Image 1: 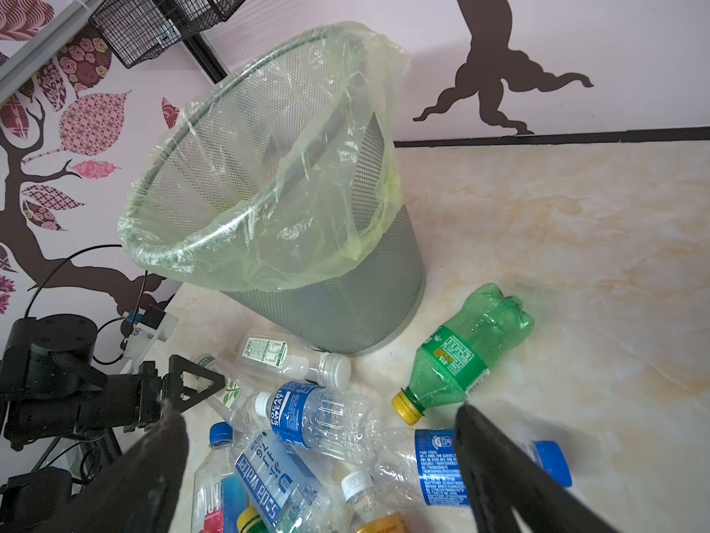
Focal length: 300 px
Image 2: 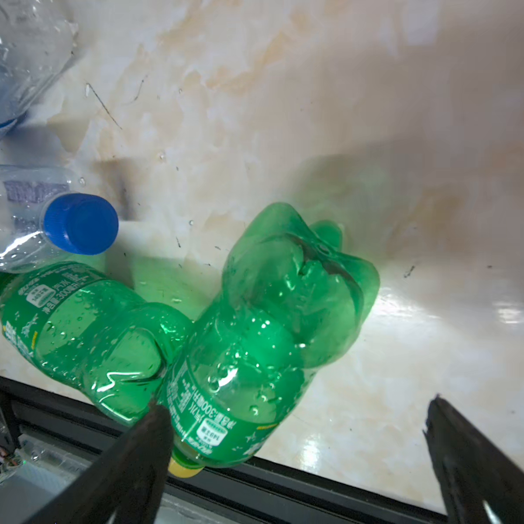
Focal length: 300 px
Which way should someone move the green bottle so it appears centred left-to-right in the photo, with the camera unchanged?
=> Right
